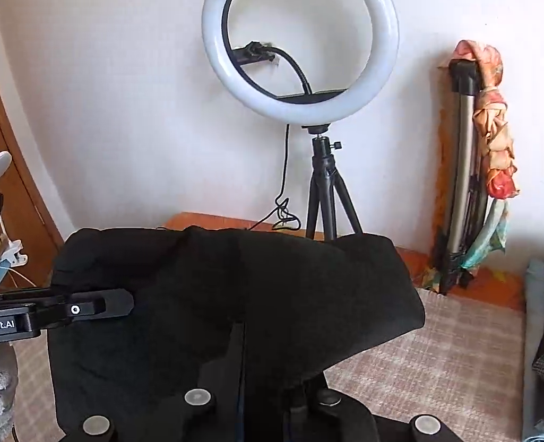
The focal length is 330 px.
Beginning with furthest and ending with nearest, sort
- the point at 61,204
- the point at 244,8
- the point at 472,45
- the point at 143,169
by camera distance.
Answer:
the point at 61,204 → the point at 143,169 → the point at 244,8 → the point at 472,45

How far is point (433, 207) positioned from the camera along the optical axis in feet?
1.454

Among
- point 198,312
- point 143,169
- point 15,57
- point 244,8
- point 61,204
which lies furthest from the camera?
point 61,204

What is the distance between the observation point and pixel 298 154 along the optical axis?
0.547m

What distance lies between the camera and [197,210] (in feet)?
2.675

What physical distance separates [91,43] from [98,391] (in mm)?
871

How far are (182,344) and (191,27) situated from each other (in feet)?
1.826

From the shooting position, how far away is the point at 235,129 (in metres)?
0.598

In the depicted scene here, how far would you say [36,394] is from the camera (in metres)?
0.364

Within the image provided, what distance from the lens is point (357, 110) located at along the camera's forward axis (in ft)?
1.214

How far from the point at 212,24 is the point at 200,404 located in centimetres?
43.3

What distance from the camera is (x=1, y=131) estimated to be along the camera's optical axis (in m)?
1.213

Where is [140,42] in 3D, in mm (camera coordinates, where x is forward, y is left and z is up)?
(598, 279, 397)

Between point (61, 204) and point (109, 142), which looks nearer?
point (109, 142)

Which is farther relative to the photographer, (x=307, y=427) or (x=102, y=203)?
(x=102, y=203)

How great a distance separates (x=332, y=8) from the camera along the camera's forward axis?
37.0 centimetres

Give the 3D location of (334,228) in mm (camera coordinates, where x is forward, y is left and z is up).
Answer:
(457, -89, -10)

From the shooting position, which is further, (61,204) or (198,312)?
(61,204)

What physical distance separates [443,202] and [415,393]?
0.827 feet

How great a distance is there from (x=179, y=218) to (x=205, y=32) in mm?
528

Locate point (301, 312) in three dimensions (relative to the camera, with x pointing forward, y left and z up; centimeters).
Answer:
(12.6, -1.2, -3.6)

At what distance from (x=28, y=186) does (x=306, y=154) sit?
1647mm

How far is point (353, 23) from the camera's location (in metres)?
0.368
